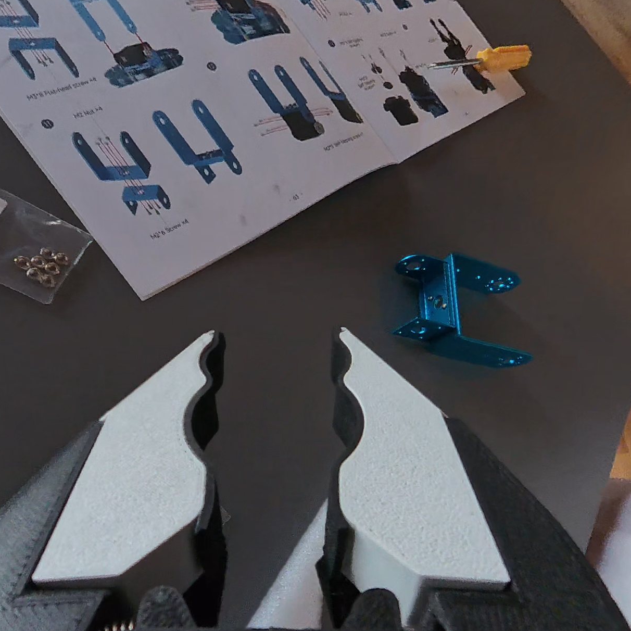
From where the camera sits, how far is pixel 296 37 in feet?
0.973

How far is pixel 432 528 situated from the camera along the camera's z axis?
0.222 feet

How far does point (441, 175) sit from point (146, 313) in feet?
0.789

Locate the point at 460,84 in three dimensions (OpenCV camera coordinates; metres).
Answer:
(0.116, -0.186, 0.390)

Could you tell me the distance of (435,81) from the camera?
374 millimetres

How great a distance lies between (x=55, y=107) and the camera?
20.4cm

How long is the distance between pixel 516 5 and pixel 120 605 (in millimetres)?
619

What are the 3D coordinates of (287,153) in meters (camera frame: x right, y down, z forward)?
(-0.018, -0.089, 0.254)

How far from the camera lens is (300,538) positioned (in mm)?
175

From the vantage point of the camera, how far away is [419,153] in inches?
12.89

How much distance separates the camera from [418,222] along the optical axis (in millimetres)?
298

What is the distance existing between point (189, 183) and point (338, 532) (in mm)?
197

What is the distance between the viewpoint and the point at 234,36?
0.265 metres

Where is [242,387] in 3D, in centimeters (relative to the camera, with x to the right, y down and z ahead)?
(-3.5, 3.5, 19.2)

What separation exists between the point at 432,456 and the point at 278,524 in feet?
0.386

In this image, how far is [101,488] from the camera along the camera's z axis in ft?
0.232
